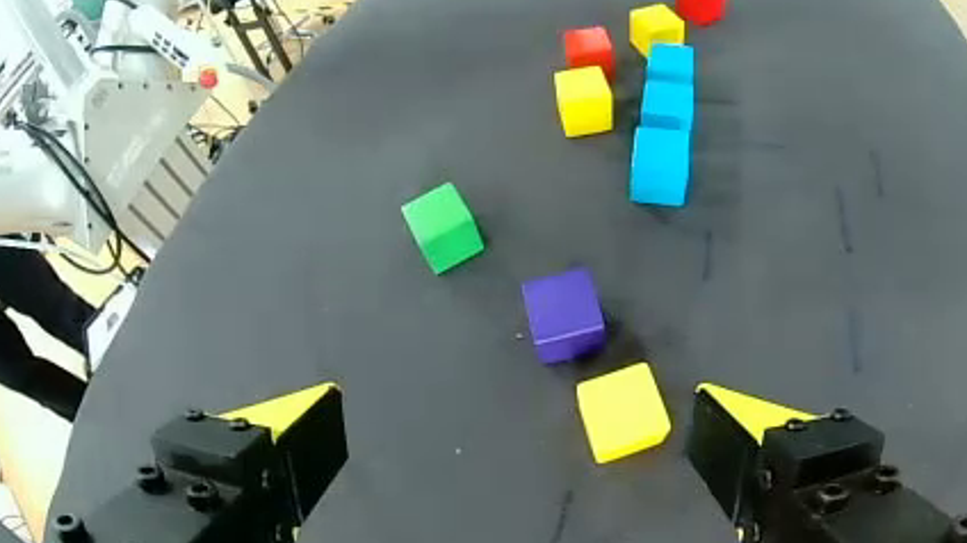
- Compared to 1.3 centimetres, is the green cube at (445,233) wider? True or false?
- True
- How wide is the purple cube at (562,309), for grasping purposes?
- 3.0 centimetres
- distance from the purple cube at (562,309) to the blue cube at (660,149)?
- 10.3 centimetres
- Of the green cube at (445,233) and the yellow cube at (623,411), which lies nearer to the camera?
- The yellow cube
